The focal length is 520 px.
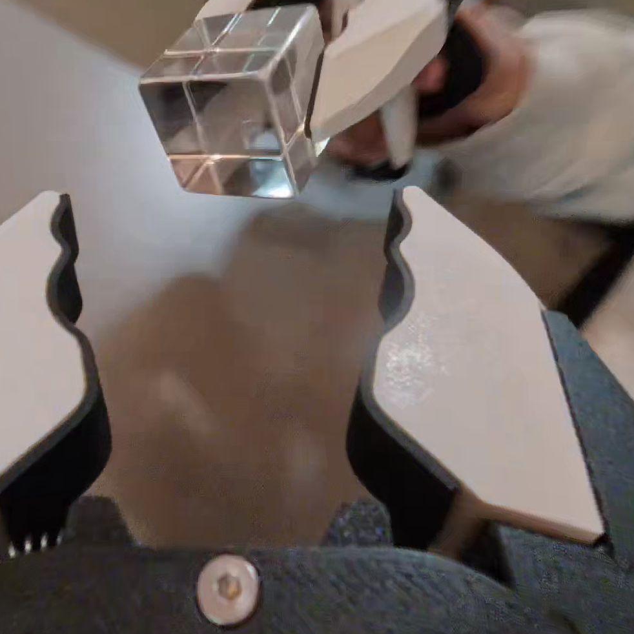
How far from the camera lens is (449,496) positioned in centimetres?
7.0

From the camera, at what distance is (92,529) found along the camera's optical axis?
0.194ft

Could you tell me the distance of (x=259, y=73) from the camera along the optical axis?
0.111 metres

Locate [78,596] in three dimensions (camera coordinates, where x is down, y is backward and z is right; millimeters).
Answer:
(26, -51, -23)

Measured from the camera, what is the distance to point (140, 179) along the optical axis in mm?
239

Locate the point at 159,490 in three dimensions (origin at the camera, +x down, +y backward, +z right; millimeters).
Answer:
(57, -184, -56)

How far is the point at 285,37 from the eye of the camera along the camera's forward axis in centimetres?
12.0

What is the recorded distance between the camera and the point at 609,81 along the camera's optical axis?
29.6 centimetres

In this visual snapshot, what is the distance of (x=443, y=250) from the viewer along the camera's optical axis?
107mm

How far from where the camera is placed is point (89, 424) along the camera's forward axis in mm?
71

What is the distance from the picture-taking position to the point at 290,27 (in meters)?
0.122

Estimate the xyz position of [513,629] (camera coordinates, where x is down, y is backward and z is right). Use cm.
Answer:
(2.7, -5.6, 1.7)
